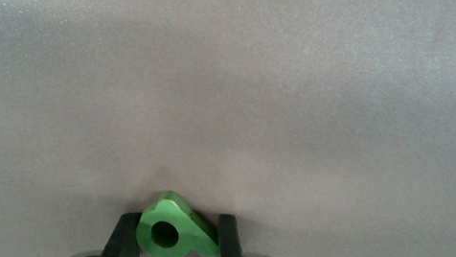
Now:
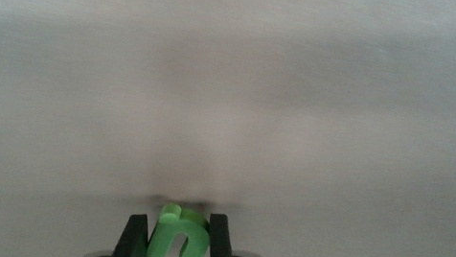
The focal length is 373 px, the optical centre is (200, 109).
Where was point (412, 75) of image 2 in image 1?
[97, 198]
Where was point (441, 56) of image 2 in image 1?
[124, 184]
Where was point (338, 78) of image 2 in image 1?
[26, 191]
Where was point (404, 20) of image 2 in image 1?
[87, 146]
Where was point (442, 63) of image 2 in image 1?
[125, 191]
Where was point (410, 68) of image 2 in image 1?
[95, 192]
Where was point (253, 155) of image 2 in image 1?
out of view
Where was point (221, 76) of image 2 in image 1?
out of view
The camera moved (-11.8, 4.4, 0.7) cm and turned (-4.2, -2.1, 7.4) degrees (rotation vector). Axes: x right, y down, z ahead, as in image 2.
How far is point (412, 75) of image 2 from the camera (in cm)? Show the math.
Match in image 1: (97, 198)
Lens distortion: small
Corrected for the turn = (97, 198) rotated by (4.2, 2.1, -7.4) degrees = (123, 180)
Shift in x = 123 - 412 = -289 px
Pixels from centre = 123 - 200 = -77 px
Depth = (focal length · move right - pixels from centre · move ahead) / shift = (373 · (-11.8) - (-77) · 0.7) / (-289) = (-4401.4 - (-53.9)) / (-289) = -4347.5 / (-289) = 15.0 cm
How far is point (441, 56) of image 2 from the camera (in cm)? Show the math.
Match in image 1: (124, 184)
Lens distortion: small
Corrected for the turn = (124, 184) rotated by (4.2, 2.1, -7.4) degrees = (147, 164)
Shift in x = 147 - 441 = -294 px
Pixels from centre = 147 - 200 = -53 px
Depth = (focal length · move right - pixels from centre · move ahead) / shift = (373 · (-11.8) - (-53) · 0.7) / (-294) = (-4401.4 - (-37.1)) / (-294) = -4364.3 / (-294) = 14.8 cm
